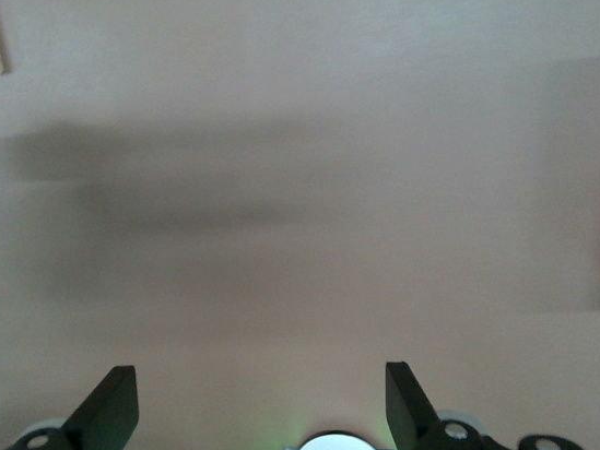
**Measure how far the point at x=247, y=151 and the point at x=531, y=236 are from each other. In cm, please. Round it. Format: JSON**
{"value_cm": 39}

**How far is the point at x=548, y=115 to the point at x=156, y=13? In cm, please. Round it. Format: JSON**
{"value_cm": 49}

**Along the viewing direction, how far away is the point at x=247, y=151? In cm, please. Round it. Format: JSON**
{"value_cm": 56}

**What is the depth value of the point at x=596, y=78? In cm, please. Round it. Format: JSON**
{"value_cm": 49}

